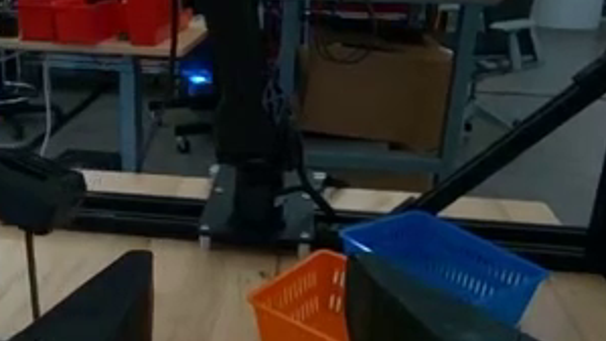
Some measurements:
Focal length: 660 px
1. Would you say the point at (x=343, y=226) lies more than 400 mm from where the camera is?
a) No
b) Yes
b) Yes
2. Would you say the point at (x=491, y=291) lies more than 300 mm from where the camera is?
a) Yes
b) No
a) Yes
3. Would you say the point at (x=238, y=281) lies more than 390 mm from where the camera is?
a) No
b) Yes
b) Yes
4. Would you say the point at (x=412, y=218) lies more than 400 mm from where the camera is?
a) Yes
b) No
a) Yes
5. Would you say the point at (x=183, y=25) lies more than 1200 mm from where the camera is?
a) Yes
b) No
a) Yes
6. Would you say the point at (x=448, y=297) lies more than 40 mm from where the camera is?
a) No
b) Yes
b) Yes
